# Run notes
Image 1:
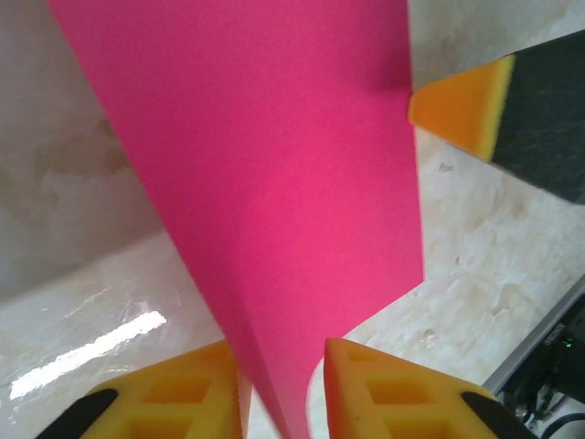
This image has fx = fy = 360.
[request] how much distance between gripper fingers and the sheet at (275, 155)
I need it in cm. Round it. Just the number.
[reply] 8
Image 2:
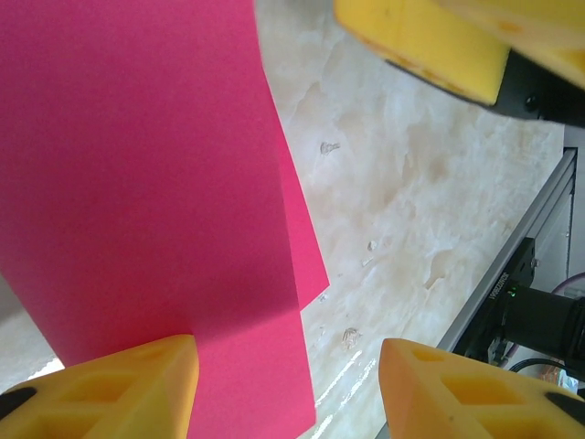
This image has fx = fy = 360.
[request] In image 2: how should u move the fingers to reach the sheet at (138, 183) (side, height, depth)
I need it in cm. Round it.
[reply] 3 to the left, then 5 up, then 0 back
